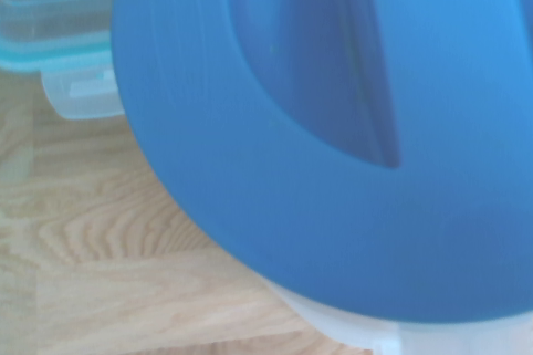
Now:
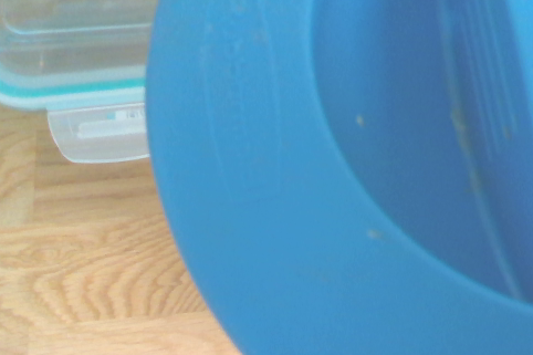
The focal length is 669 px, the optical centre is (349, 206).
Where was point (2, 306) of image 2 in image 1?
[11, 252]
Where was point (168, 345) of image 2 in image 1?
[162, 281]
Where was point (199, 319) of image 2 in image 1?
[188, 256]
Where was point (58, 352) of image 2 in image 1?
[63, 290]
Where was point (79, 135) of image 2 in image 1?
[70, 94]
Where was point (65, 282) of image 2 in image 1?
[66, 229]
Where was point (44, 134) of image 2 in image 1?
[39, 97]
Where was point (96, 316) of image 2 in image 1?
[96, 258]
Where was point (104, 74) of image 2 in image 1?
[90, 38]
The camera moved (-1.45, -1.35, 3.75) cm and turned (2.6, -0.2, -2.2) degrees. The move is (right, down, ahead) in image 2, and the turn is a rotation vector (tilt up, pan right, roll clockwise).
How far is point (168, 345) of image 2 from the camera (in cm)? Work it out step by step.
Same point in image 1: (162, 281)
Lens distortion: small
With the camera's turn undone = (162, 281) rotated by (-2.6, 0.2, 2.2) degrees = (160, 305)
Disparity in y = 305 - 345 = -40 px
Pixels from centre = 305 - 206 = 99 px
Depth = (focal length * move down - pixels from centre * move ahead) / disparity = (669 * (-1.35) - 99 * 3.75) / (-40) = (-903.15 - 371.25) / (-40) = -1274.4 / (-40) = 31.9 cm
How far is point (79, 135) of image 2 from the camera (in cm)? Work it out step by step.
Same point in image 1: (70, 94)
Lens distortion: small
With the camera's turn undone = (70, 94) rotated by (-2.6, 0.2, 2.2) degrees = (79, 115)
Disparity in y = 115 - 135 = -20 px
Pixels from centre = 115 - 206 = -91 px
Depth = (focal length * move down - pixels from centre * move ahead) / disparity = (669 * (-1.35) - (-91) * 3.75) / (-20) = (-903.15 - (-341.25)) / (-20) = -561.9 / (-20) = 28.1 cm
